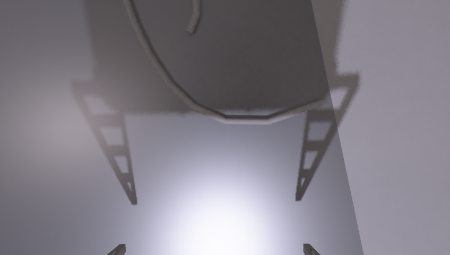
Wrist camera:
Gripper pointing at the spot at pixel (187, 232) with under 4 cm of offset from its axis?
Yep

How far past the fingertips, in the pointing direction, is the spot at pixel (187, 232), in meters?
Approx. 0.027 m

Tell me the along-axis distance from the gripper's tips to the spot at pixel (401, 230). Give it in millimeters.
Approx. 30 mm

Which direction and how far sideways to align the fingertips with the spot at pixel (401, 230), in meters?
Right 0.121 m

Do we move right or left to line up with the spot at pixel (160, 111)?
Left

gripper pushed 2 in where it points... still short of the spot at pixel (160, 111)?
Nope

